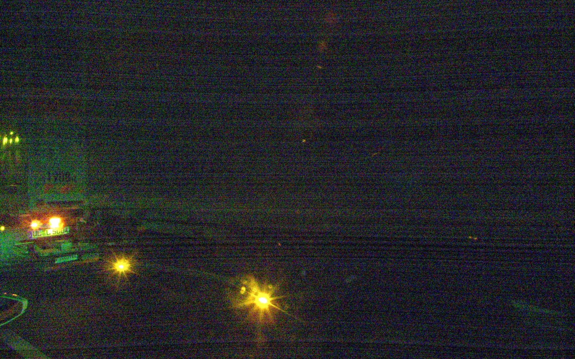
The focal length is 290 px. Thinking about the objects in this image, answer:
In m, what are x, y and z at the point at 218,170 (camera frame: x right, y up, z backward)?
(-0.49, 0.09, -2.07)

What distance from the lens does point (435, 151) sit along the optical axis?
4.61 feet

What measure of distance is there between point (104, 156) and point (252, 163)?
1.89m

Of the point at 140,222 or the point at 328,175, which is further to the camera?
the point at 140,222

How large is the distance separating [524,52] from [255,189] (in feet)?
5.13

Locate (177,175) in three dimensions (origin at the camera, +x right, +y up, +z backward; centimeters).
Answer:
(-88, 8, -234)

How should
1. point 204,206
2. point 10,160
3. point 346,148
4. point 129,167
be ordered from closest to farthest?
point 346,148, point 204,206, point 129,167, point 10,160

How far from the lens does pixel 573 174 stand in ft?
3.84

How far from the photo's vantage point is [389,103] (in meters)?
1.43

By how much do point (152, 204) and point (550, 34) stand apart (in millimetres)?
2750

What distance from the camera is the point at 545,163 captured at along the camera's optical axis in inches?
47.2

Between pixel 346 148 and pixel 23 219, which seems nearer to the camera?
pixel 346 148

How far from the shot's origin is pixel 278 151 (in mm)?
1890

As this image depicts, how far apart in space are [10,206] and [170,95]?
12.8ft

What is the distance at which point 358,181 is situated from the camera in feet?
5.09

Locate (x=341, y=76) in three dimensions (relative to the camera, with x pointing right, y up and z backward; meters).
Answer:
(0.28, 0.55, -1.56)

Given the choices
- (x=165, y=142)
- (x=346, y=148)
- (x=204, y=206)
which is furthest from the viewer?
(x=165, y=142)

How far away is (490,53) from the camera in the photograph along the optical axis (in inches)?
48.6

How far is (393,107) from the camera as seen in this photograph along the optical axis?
1.56m

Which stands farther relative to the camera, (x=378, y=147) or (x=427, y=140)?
(x=378, y=147)

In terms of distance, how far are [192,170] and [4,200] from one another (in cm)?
432

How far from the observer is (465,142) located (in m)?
1.50

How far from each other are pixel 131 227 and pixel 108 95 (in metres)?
2.42
